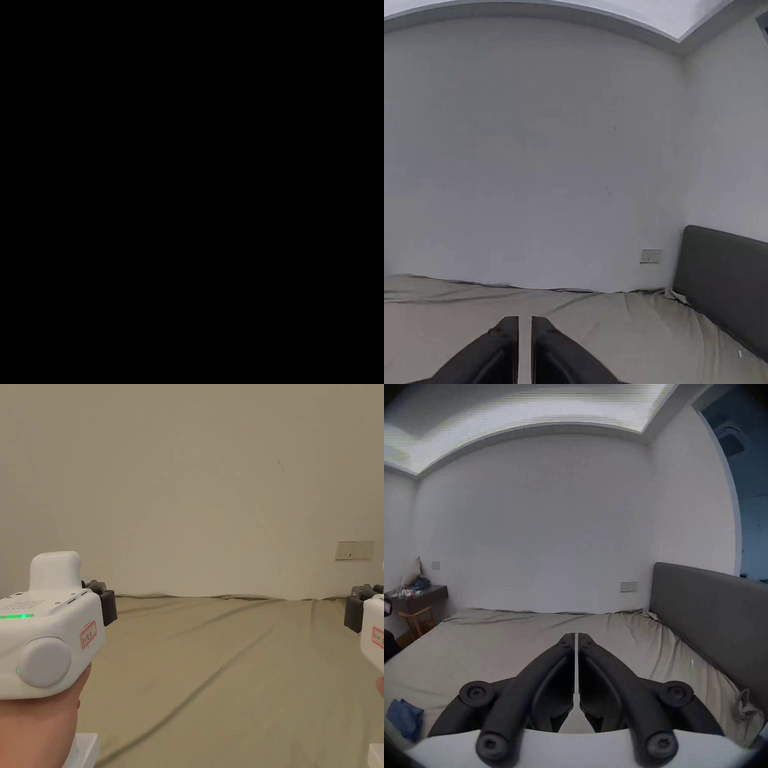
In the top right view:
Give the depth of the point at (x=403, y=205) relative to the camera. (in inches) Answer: 39.0 inches.
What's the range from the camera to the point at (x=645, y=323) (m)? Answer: 0.942 metres.
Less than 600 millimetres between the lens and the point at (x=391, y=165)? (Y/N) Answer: N.
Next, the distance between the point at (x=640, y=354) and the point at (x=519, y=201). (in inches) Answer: 38.6 inches.
